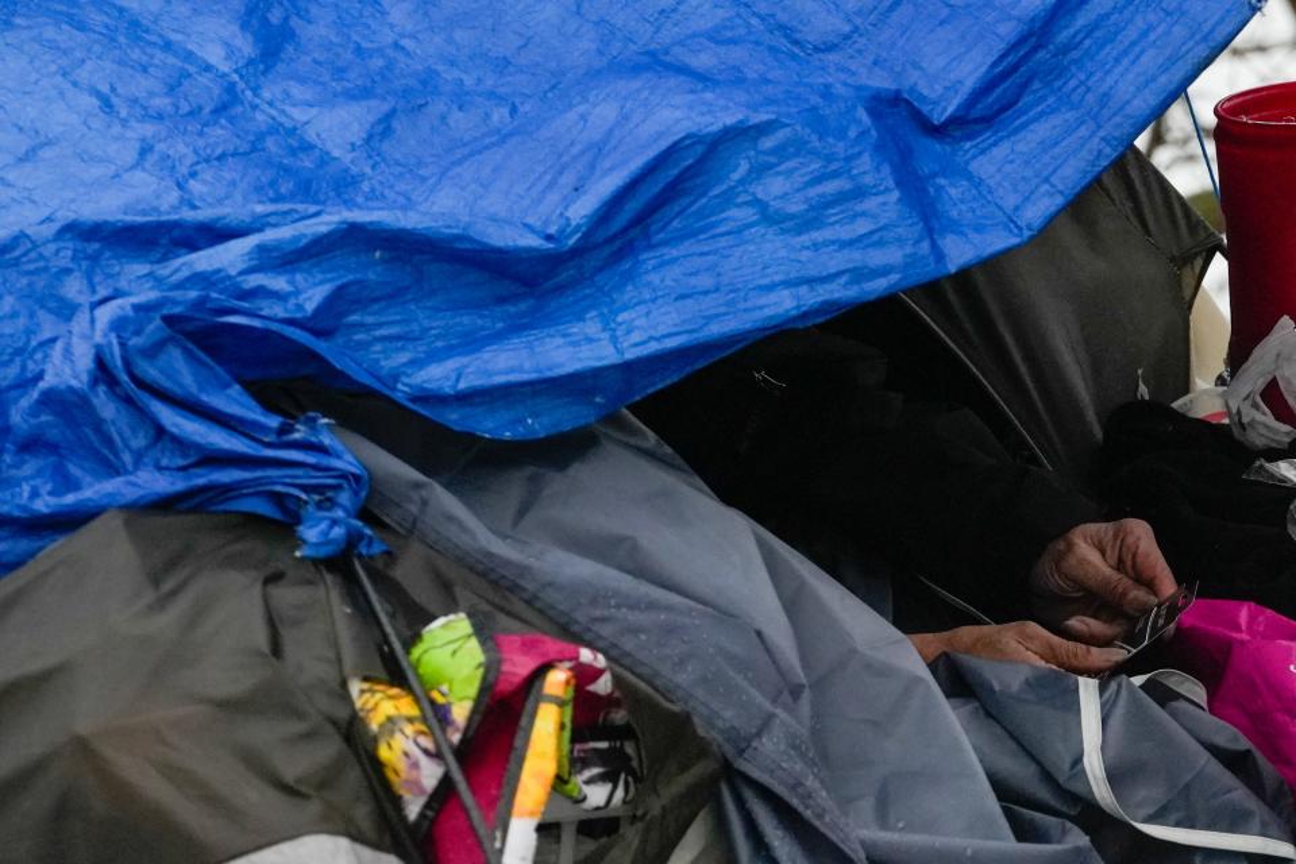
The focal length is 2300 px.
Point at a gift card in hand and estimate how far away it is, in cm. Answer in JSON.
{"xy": [1160, 618], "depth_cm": 159.2}
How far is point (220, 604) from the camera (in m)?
1.30
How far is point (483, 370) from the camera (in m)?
1.42
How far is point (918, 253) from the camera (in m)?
1.48
